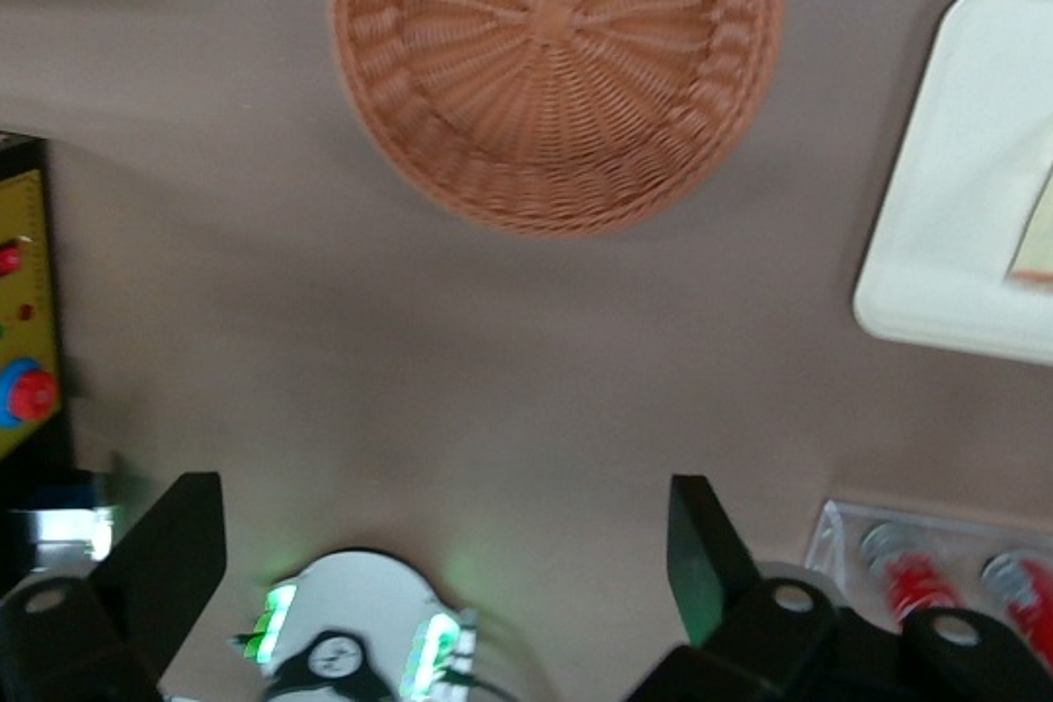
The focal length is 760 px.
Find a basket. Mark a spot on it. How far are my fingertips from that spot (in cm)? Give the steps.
Where the fingertips would meet: pixel (452, 486), depth ≈ 16.3 cm
Basket: pixel (556, 0), depth ≈ 52.8 cm
Ahead = object depth − fingertip depth = 52.8 − 16.3 = 36.5 cm
Right of the fingertips ≈ 4.6 cm
Down from the fingertips ≈ -22.2 cm
Distance = √(ahead² + right² + down²) = √(36.5² + 4.6² + (-22.2)²) = 43.0 cm
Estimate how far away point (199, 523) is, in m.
0.138
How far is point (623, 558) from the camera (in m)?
0.703
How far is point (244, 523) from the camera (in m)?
0.736
